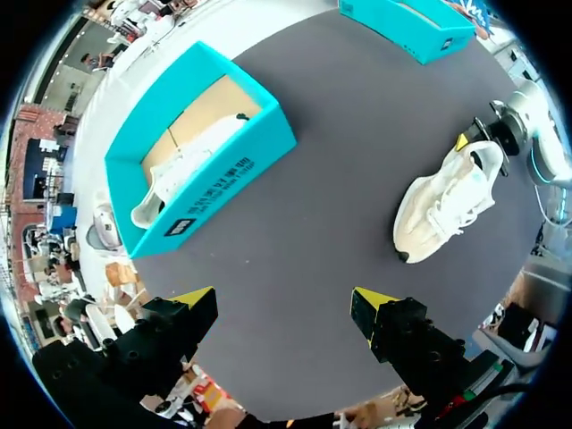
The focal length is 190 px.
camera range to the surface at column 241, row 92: 346 millimeters
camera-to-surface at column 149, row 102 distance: 288 millimeters
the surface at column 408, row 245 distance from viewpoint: 234 millimeters
